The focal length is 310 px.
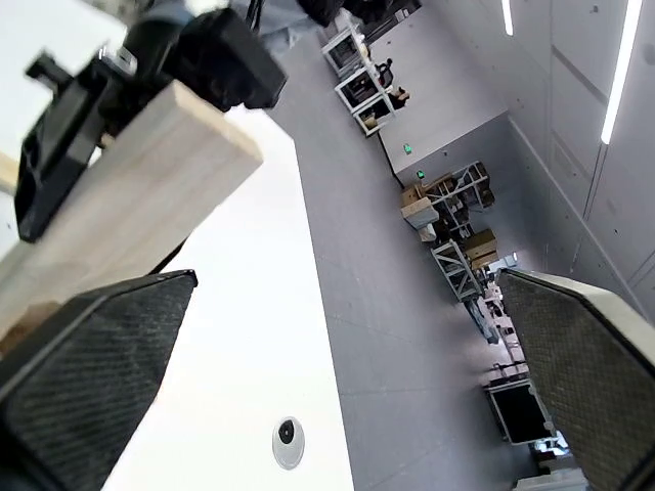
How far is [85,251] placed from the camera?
116mm

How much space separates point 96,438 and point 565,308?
0.097 meters

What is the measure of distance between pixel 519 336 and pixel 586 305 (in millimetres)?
27

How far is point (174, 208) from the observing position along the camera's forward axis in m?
0.113

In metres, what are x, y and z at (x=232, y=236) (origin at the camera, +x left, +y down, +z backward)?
(0.165, -0.037, -0.481)

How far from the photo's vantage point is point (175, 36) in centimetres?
14.9

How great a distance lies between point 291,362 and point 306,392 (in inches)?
2.02

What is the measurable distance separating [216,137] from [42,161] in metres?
0.063

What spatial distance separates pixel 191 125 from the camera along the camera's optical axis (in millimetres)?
98

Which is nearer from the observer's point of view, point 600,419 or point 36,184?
point 600,419

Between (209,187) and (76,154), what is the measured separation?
0.162ft

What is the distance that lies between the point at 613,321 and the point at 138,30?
0.745 feet

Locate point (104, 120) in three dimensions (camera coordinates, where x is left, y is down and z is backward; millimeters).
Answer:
(97, -58, -128)

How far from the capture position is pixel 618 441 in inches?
2.11

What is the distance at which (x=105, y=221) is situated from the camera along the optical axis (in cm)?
11.0

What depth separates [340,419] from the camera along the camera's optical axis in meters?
0.517

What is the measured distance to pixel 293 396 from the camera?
0.446m

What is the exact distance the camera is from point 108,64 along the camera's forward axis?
0.130 meters

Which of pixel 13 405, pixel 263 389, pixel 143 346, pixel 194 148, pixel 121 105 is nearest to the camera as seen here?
pixel 13 405

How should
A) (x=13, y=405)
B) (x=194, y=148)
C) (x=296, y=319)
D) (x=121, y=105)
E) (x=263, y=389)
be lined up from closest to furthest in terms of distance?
(x=13, y=405), (x=194, y=148), (x=121, y=105), (x=263, y=389), (x=296, y=319)

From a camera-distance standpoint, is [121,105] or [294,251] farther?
[294,251]

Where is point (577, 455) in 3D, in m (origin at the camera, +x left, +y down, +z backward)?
(-0.049, 0.040, -0.064)

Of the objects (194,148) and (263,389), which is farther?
(263,389)
